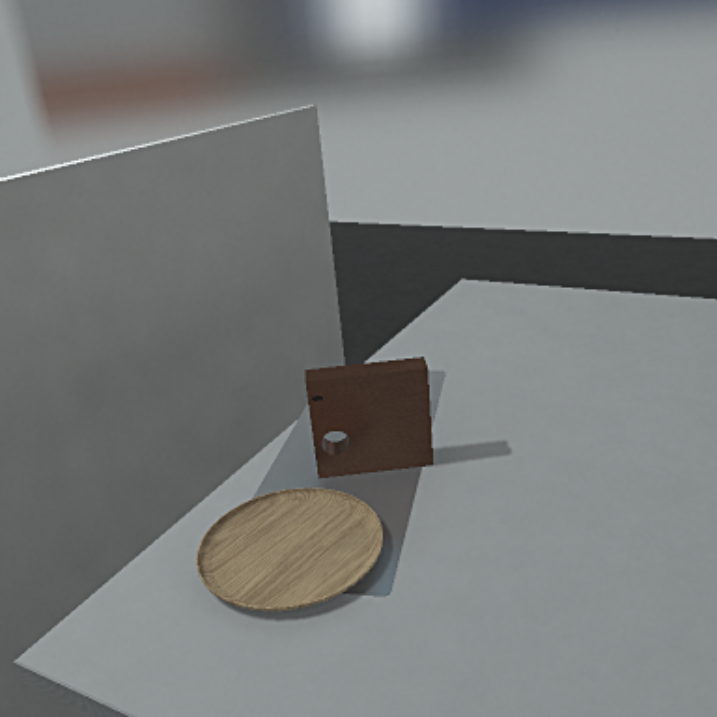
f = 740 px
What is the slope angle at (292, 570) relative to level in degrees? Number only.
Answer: 0
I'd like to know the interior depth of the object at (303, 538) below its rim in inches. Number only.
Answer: 0.4
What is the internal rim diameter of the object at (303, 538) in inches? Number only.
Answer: 8.1
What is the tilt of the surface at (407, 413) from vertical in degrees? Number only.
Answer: 0
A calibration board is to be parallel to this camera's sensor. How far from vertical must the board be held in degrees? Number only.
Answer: 24
